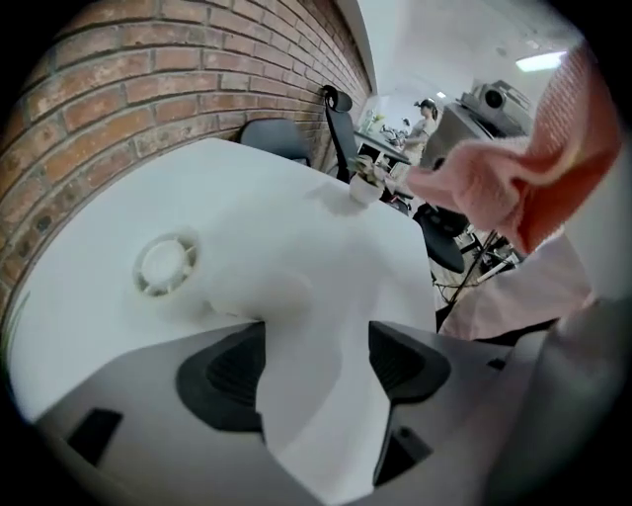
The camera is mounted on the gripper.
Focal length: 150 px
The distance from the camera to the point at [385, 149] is 1.185 m.
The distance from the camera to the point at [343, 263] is 0.164 m.
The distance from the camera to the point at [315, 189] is 0.248 m.
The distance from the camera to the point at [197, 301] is 0.101 m.
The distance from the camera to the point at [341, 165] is 0.878 m.
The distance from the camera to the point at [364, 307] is 0.137 m.
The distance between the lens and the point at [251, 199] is 0.192 m.
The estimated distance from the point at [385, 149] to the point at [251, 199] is 1.542 m.
